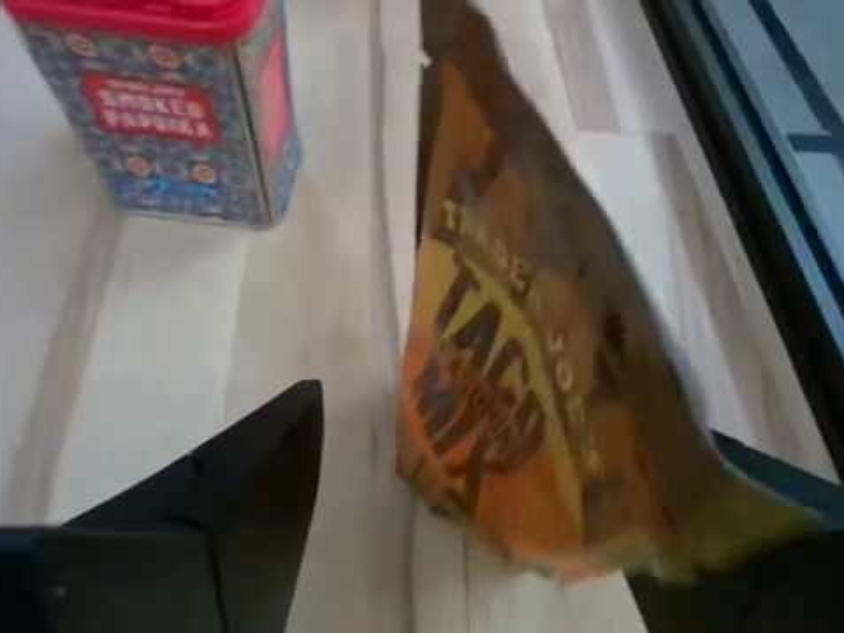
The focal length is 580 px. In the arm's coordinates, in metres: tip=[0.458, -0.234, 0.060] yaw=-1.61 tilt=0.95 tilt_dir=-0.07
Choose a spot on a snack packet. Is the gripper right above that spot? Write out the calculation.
Snack packet: at (552, 334)
Where the gripper would land: (462, 411)
Offset right in the picture ~ 0.007 m
Offset up in the picture ~ -0.006 m (as if seen from straight overhead; perspective puts the point's pixel above the landing spot)
Picture right, in the arm's axes = (cos(yaw), sin(yaw)) = (cos(-1.61), sin(-1.61)) = (-0.039, -0.999)
Picture up, in the arm's axes = (-sin(yaw), cos(yaw)) = (0.999, -0.039)
Move = offset right * picture right + offset up * picture up = 0.007 * (-0.039, -0.999) + (-0.006) * (0.999, -0.039) = (-0.006, -0.007) m
Goal = tip + move = (0.458, -0.234) + (-0.006, -0.007) = (0.452, -0.241) m
Length of the move = sqrt((-0.006)**2 + (-0.007)**2) = 0.009 m
Lined up (within 0.02 m)? 0.009 < 0.02, so yes
